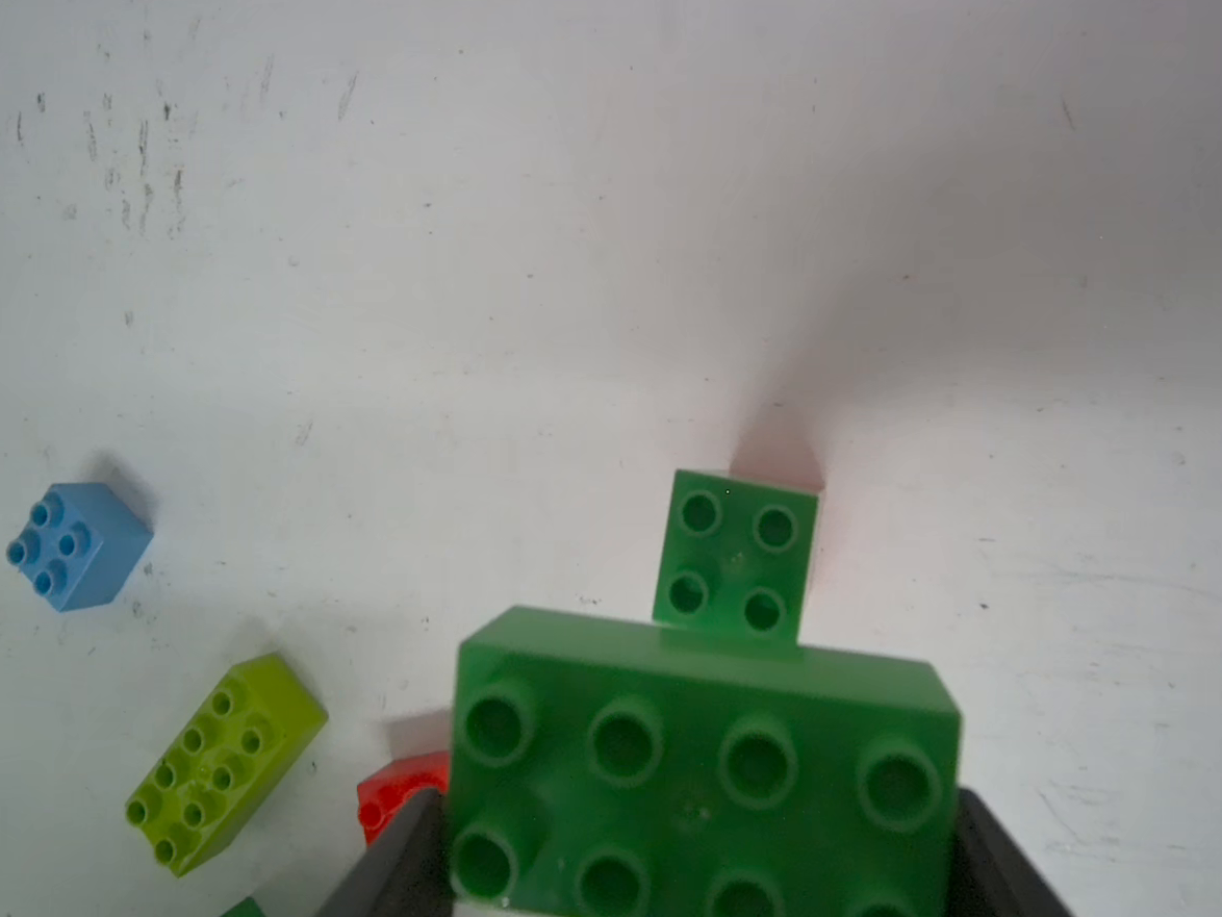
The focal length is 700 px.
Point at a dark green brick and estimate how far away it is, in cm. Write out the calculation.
Location: (738, 529)
Edges: (663, 545), (807, 568)
Size in the image = √((807 − 663)² + (568 − 545)²) = 146 px
Actual size ≈ 3.2 cm
Depth = focal length × actual size / size in the image = 700 × 3.2 / 146 = 15.3 cm
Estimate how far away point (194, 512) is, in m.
0.268
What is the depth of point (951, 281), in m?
0.220
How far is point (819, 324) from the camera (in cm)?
22.7
